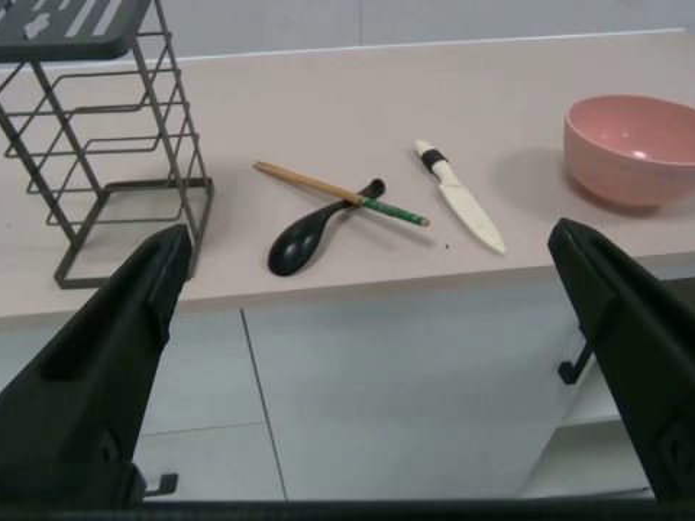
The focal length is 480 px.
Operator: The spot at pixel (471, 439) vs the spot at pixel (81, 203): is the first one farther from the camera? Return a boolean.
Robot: true
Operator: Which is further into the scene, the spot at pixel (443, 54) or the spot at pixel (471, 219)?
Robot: the spot at pixel (443, 54)
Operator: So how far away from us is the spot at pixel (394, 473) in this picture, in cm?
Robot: 71.5 cm
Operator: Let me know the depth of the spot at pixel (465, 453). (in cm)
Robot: 69.7 cm
